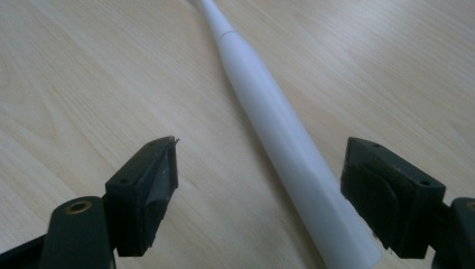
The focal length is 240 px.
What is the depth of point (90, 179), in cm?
12.8
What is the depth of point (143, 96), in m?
0.15
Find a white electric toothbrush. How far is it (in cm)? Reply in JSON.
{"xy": [343, 240], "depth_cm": 10.5}
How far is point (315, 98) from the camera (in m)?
0.17
